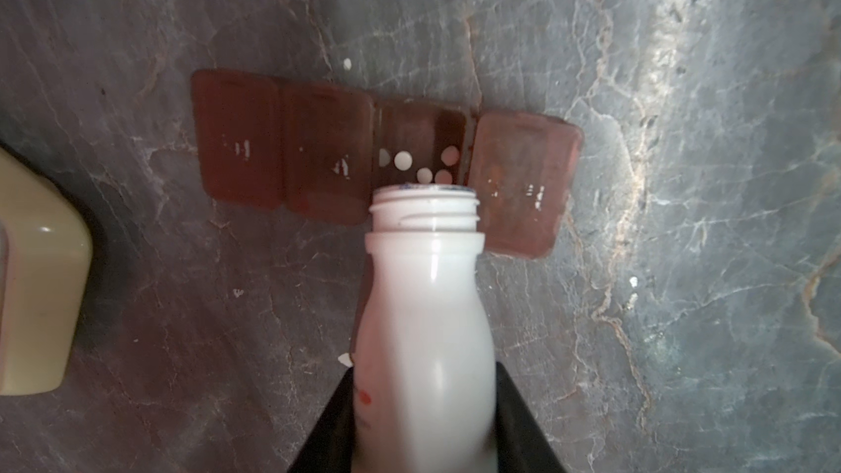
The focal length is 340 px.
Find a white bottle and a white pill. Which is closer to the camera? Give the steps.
White bottle: at (425, 396), depth ~ 6.8 cm
White pill: at (403, 159), depth ~ 10.1 cm
Compare the depths: 6.8 < 10.1
Answer: white bottle
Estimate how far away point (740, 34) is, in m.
0.094
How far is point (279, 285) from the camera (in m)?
0.152
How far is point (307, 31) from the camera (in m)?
0.112
